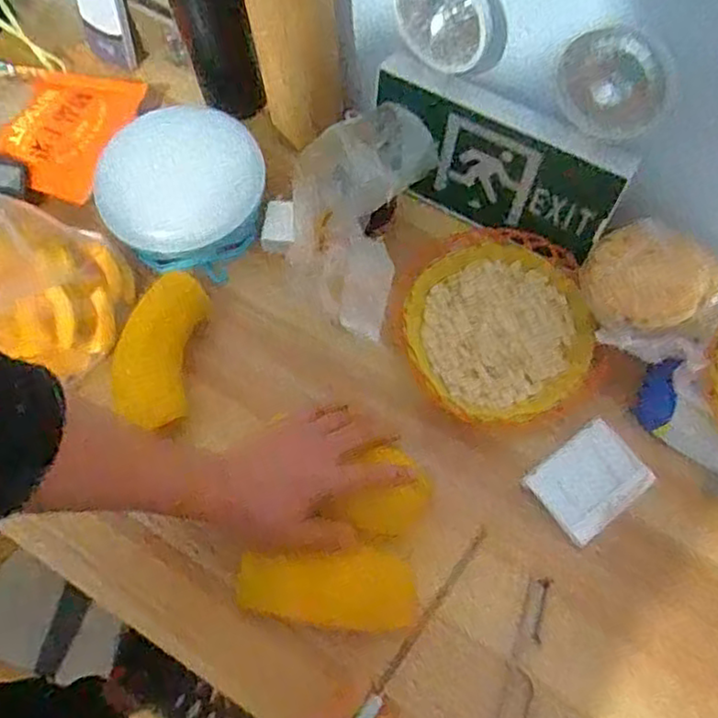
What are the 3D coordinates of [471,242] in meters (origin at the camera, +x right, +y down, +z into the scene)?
(0.121, -0.125, 0.722)

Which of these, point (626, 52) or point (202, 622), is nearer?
point (626, 52)

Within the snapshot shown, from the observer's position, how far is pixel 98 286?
70.2cm

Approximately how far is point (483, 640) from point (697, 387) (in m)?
0.312

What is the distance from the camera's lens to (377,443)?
604 mm

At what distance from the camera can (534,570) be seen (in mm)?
610

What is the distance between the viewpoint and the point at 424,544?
24.86 inches

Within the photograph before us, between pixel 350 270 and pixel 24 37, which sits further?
pixel 24 37

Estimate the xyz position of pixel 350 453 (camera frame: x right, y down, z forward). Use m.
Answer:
(-0.008, 0.083, 0.596)

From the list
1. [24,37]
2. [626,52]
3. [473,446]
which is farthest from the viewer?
[24,37]

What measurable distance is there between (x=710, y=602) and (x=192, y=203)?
63.8cm

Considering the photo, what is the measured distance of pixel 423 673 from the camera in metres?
0.590

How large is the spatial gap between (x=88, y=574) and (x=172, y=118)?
0.491m

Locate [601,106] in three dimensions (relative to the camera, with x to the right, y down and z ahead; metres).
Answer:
(0.206, -0.214, 0.572)

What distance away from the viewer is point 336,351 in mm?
726

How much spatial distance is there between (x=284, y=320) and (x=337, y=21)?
0.311m

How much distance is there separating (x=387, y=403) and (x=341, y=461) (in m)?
0.124

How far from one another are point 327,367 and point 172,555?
244mm

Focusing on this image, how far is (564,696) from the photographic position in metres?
0.571

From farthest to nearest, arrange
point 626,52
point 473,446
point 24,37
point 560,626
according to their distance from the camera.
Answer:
point 24,37
point 473,446
point 560,626
point 626,52

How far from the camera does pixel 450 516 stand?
0.638m

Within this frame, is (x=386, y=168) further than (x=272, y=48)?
No

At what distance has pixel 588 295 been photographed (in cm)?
62.0
